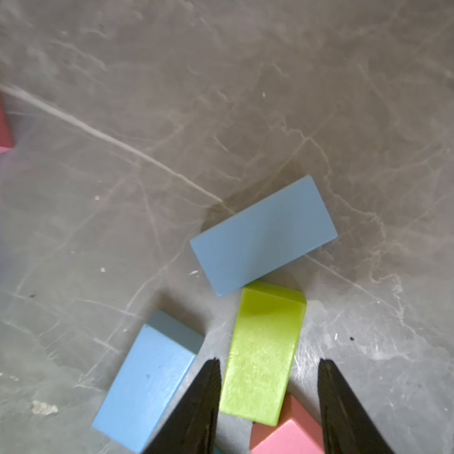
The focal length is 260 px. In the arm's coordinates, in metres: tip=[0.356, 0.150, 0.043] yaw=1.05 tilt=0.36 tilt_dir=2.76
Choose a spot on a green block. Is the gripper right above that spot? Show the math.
Green block: at (269, 319)
Spot straight below the gripper: (267, 348)
Gap right in the picture ≈ 0.001 m
Gap up in the picture ≈ 0.012 m
Picture right, in the arm's axes = (cos(yaw), sin(yaw)) = (cos(1.05), sin(1.05)) = (0.498, 0.867)
Picture up, in the arm's axes = (-sin(yaw), cos(yaw)) = (-0.867, 0.498)
Move = gap right · picture right + gap up · picture up = 0.001 · (0.498, 0.867) + 0.012 · (-0.867, 0.498) = (-0.010, 0.007) m
Target = tip + move = (0.356, 0.150) + (-0.010, 0.007) = (0.346, 0.157) m
Length of the move = √((-0.010)² + 0.007²) = 0.012 m
Lined up (within 0.02 m)? 0.012 < 0.02, so yes
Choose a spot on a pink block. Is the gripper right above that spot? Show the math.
Pink block: at (295, 437)
Spot straight below the gripper: (267, 348)
Gap right in the picture ≈ 0.014 m
Gap up in the picture ≈ -0.047 m
Picture right, in the arm's axes = (cos(yaw), sin(yaw)) = (cos(1.05), sin(1.05)) = (0.498, 0.867)
Picture up, in the arm's axes = (-sin(yaw), cos(yaw)) = (-0.867, 0.498)
Move = gap right · picture right + gap up · picture up = 0.014 · (0.498, 0.867) + (-0.047) · (-0.867, 0.498) = (0.048, -0.011) m
Target = tip + move = (0.356, 0.150) + (0.048, -0.011) = (0.404, 0.139) m
Length of the move = √(0.048² + (-0.011)²) = 0.049 m
Lined up (within 0.02 m)? 0.049 ≥ 0.02, so no
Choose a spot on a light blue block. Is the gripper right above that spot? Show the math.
Light blue block: at (282, 227)
Spot straight below the gripper: (267, 348)
Gap right in the picture ≈ 0.007 m
Gap up in the picture ≈ 0.049 m
Picture right, in the arm's axes = (cos(yaw), sin(yaw)) = (cos(1.05), sin(1.05)) = (0.498, 0.867)
Picture up, in the arm's axes = (-sin(yaw), cos(yaw)) = (-0.867, 0.498)
Move = gap right · picture right + gap up · picture up = 0.007 · (0.498, 0.867) + 0.049 · (-0.867, 0.498) = (-0.039, 0.030) m
Target = tip + move = (0.356, 0.150) + (-0.039, 0.030) = (0.317, 0.180) m
Length of the move = √((-0.039)² + 0.030²) = 0.049 m
Lined up (within 0.02 m)? 0.049 ≥ 0.02, so no
